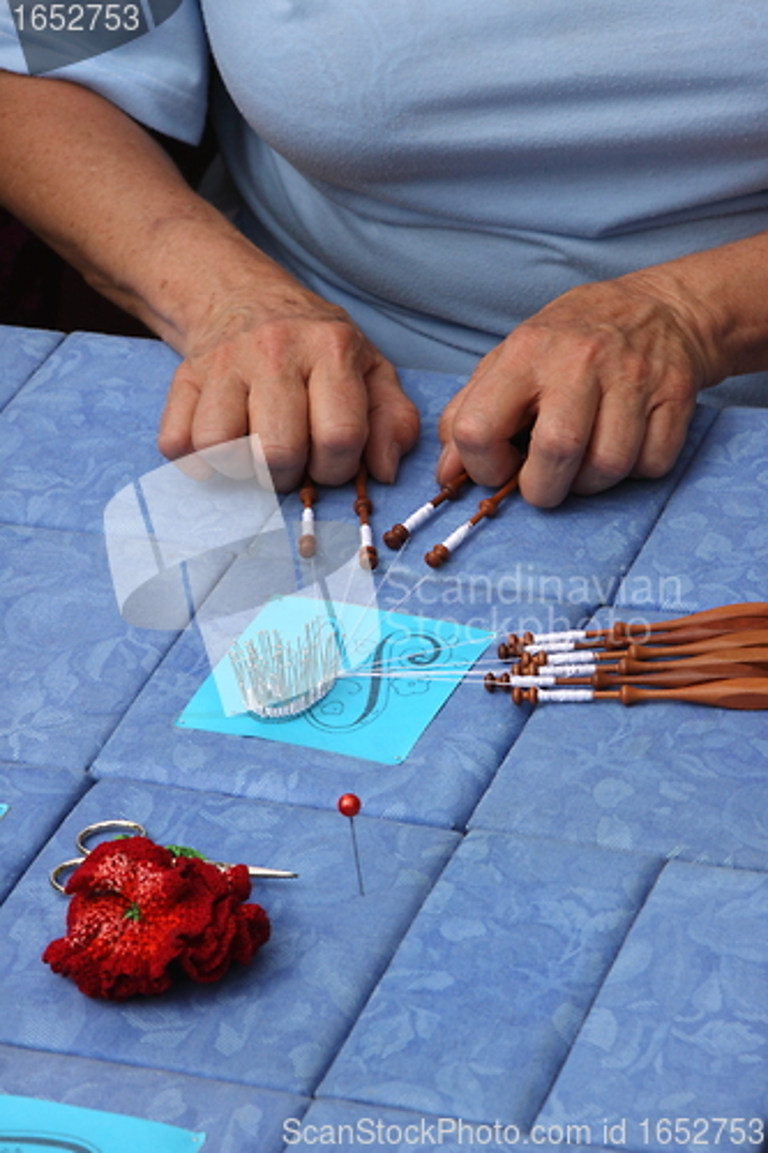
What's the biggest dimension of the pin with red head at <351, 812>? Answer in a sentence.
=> The overall length of the pin with red head at <351, 812> works out to 3.4cm.
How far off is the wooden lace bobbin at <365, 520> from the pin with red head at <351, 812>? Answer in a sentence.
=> Measured in 3D, the distance from the pin with red head at <351, 812> to the wooden lace bobbin at <365, 520> is 19.4cm.
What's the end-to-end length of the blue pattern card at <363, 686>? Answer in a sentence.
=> The length of the blue pattern card at <363, 686> is about 12.0cm.
